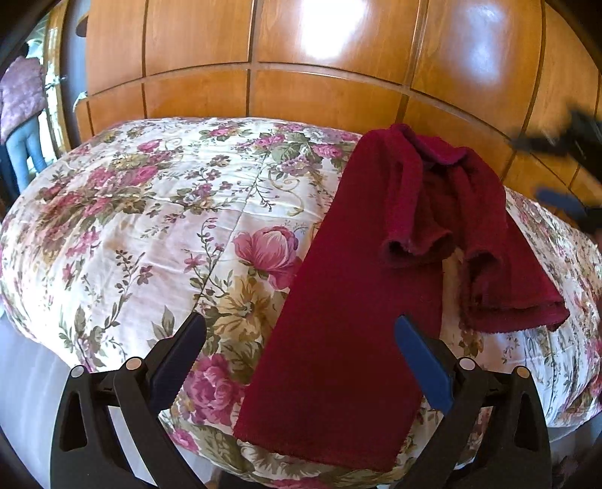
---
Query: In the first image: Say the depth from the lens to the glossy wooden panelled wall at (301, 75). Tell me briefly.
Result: 445 mm or so.
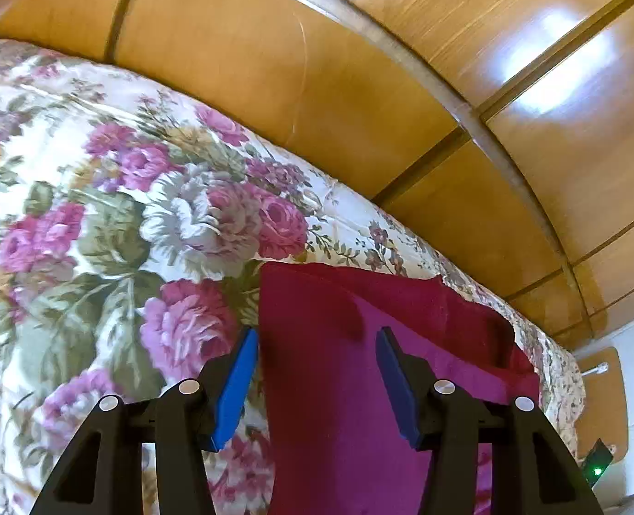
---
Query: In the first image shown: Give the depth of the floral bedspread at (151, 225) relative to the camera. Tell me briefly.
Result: Estimated at 193 mm.
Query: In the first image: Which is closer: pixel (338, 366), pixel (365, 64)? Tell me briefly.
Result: Pixel (338, 366) is closer to the camera.
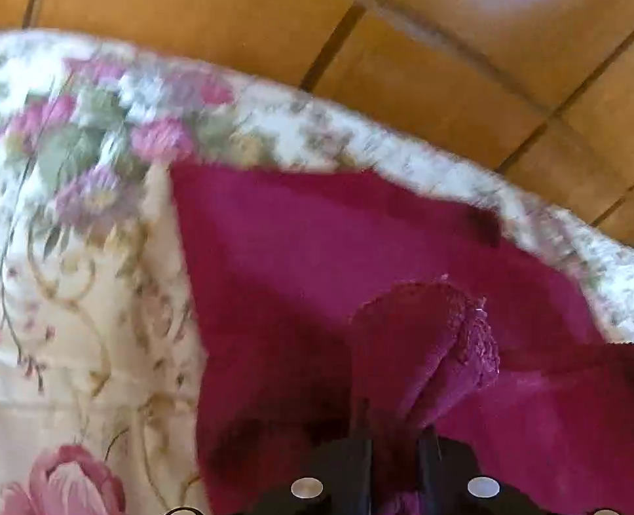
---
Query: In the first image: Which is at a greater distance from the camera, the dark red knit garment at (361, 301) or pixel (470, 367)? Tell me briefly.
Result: Looks like the dark red knit garment at (361, 301).
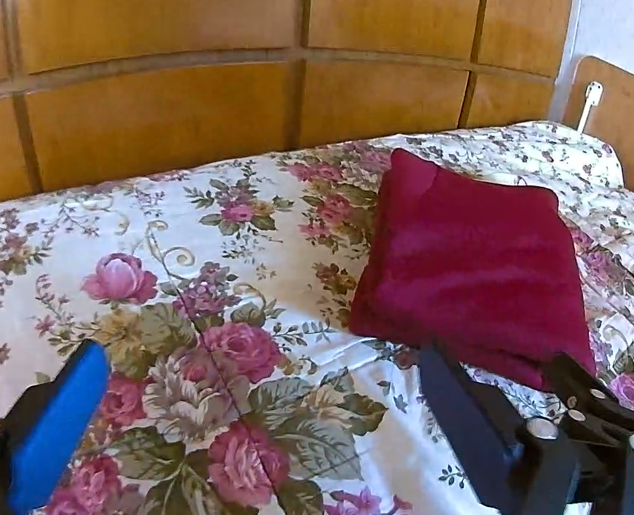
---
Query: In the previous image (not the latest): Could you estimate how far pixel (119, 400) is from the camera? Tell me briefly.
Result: It's about 150 mm away.
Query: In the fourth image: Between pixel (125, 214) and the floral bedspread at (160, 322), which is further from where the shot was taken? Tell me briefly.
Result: It's pixel (125, 214).
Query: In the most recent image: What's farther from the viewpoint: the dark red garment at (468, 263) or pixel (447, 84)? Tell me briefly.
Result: Pixel (447, 84) sits farther back.
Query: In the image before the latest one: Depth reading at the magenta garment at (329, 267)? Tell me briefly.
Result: It's roughly 242 mm from the lens.
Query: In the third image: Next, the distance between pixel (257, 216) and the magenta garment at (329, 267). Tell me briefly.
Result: Just about 55 mm.
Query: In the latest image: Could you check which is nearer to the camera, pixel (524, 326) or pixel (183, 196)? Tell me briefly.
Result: I'd say pixel (524, 326).
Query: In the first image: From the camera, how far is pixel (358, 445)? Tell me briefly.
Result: Close to 88 mm.
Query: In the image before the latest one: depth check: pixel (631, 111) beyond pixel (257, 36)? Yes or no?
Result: yes
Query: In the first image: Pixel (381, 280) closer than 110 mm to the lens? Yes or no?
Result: no
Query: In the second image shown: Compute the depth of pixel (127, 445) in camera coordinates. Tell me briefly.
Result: It's about 52 mm away.
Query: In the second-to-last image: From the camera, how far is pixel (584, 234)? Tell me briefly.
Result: 695 mm or so.
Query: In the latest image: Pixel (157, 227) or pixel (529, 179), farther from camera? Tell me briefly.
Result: I'd go with pixel (529, 179).
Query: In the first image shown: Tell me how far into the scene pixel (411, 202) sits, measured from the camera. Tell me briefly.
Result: About 155 mm from the camera.
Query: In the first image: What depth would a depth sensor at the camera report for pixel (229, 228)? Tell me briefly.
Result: The depth is 205 mm.
